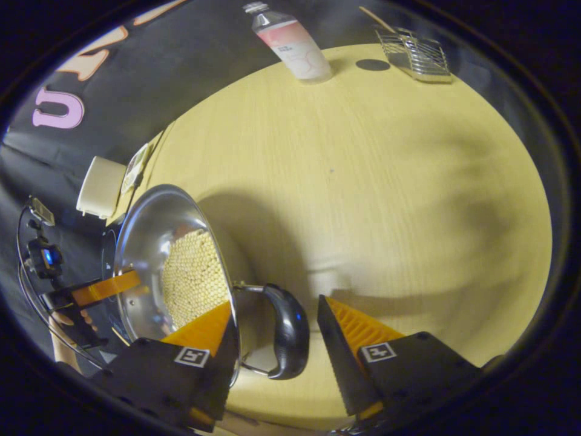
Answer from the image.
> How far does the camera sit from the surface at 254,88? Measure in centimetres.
28.2 centimetres from the camera.
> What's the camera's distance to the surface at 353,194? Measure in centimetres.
About 16.4 centimetres from the camera.
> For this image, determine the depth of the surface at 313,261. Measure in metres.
Somewhere near 0.165 metres.
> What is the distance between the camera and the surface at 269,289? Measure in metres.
0.105 metres from the camera.
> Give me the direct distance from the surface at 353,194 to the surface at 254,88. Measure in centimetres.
Close to 30.2 centimetres.
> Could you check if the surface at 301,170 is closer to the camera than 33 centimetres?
yes
